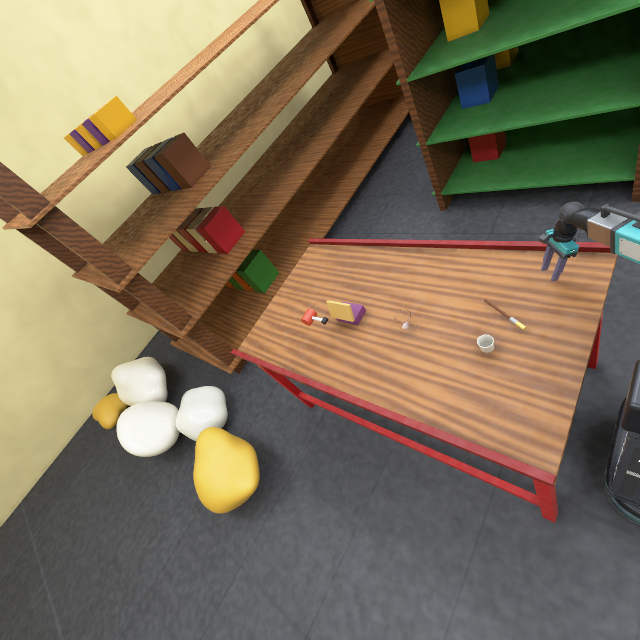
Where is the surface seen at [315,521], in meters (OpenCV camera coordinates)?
(-0.028, 1.263, 2.177)

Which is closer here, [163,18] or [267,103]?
[267,103]

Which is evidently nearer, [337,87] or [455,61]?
[455,61]

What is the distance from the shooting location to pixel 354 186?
4.096m

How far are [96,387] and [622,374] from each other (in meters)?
5.009

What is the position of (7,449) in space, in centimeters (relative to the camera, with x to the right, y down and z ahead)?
(-336.1, 139.3, 373.5)

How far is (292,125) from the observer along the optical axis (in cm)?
463.3

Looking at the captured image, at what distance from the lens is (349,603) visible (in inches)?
72.39

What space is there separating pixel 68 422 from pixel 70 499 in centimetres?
97.4

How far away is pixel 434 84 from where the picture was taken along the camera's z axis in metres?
2.769

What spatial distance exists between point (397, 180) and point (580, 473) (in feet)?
10.891

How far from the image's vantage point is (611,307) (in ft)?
6.782

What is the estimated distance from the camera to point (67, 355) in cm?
399.1

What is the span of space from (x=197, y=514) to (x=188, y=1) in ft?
18.747

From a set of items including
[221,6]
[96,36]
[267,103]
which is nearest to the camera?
[267,103]

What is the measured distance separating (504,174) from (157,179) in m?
3.064

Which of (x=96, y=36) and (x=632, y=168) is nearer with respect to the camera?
(x=632, y=168)

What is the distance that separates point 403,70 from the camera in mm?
2452

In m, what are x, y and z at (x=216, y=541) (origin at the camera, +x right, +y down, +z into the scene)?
(-0.724, 1.550, 2.430)

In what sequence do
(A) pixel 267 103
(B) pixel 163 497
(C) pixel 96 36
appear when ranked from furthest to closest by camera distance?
(C) pixel 96 36 > (A) pixel 267 103 > (B) pixel 163 497

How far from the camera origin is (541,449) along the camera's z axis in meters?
1.106

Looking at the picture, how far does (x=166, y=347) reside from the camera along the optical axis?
4.332 metres

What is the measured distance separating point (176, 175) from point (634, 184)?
3.401 m
